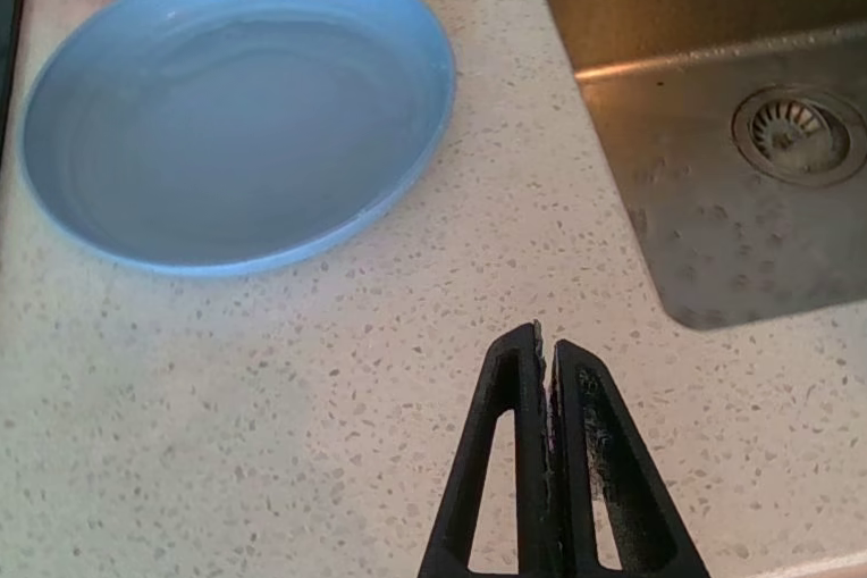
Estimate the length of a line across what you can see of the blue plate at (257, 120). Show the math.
Actual span ≈ 20.3 cm
Edge pixels: (24, 120), (447, 120)
Span in the image = 447 − 24 = 423 px
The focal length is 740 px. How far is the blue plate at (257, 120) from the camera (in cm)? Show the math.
Distance = focal length × actual span ÷ span in the image = 740 × 20.3 ÷ 423 = 35.5 cm
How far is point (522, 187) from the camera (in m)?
0.33
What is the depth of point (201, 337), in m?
0.31
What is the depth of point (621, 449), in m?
0.10
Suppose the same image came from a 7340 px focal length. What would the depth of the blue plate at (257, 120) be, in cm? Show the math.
Distance = focal length × actual span ÷ span in the image = 7340 × 20.3 ÷ 423 = 352.3 cm
